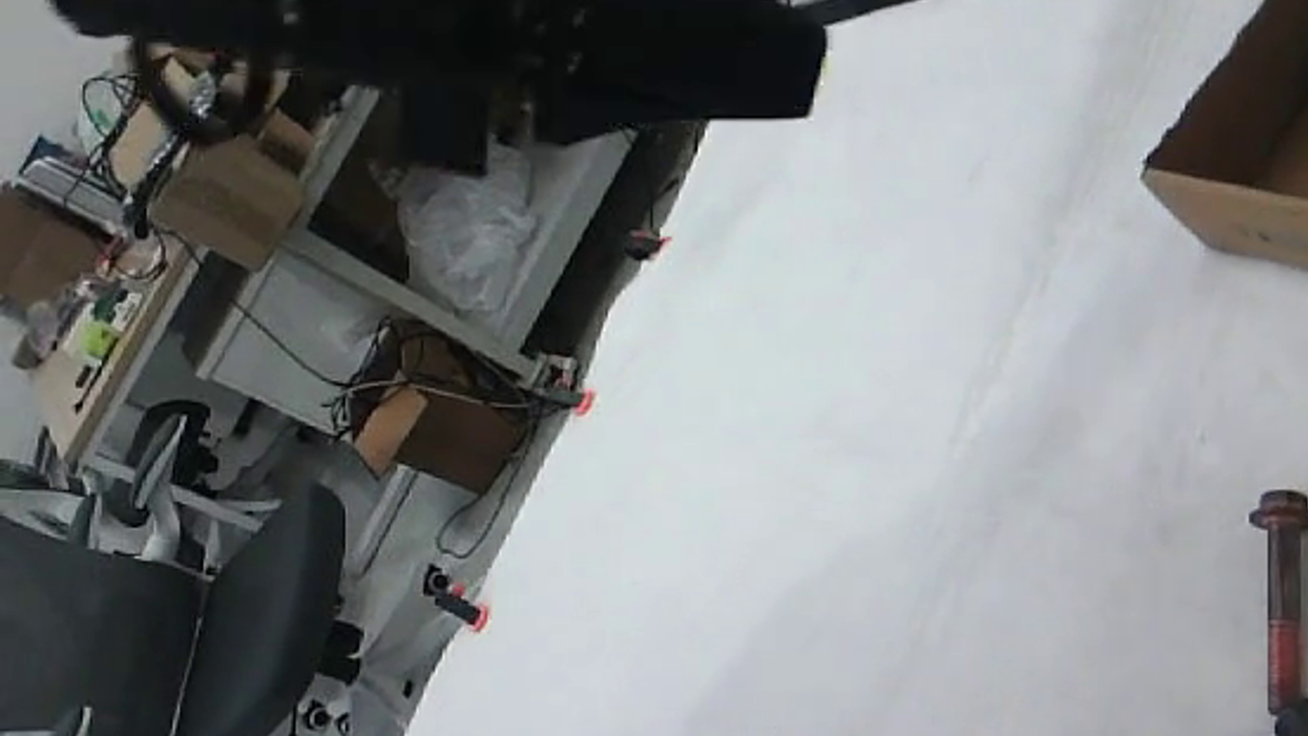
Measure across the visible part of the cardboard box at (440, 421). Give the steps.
True span ≈ 33.4 cm
Opposite edges: (370, 383), (509, 459)
Span in pixels = √((509 - 370)² + (459 - 383)²) = 158 px
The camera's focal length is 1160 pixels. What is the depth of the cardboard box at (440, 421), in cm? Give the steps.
Distance = focal length · true span / span in pixels = 1160 · 33.4 / 158 = 245.2 cm
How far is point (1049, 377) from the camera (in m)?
0.51
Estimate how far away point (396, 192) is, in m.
2.66
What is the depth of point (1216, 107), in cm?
45.0
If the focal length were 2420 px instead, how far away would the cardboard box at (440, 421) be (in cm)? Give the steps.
Distance = focal length · true span / span in pixels = 2420 · 33.4 / 158 = 511.6 cm
